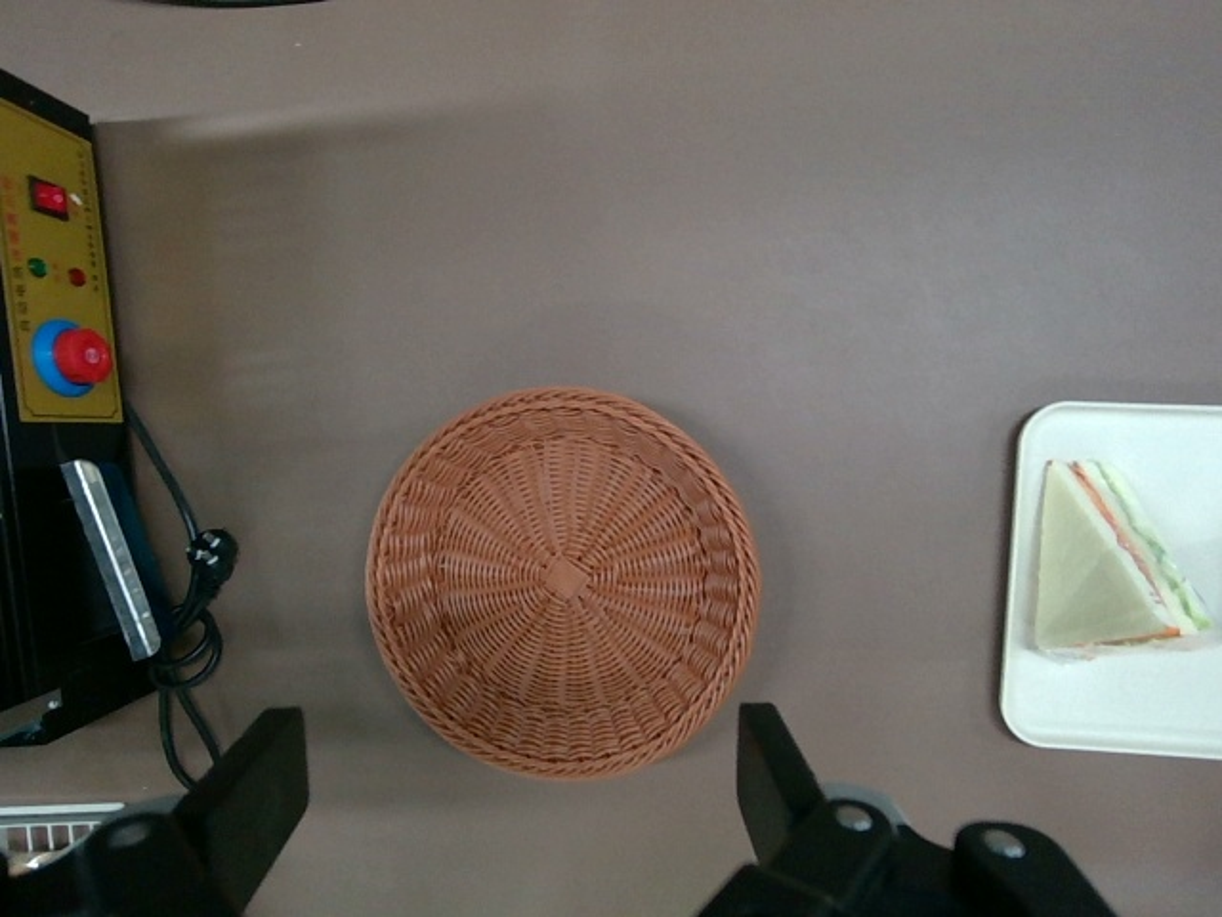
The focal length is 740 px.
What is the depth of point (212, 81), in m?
0.605
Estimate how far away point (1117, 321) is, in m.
0.554
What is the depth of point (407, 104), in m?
0.591
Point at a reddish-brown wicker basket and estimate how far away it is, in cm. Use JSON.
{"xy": [562, 579], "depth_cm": 58.5}
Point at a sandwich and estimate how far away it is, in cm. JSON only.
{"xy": [1106, 583], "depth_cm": 50.1}
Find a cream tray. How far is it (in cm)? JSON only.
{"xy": [1119, 696], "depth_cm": 56.9}
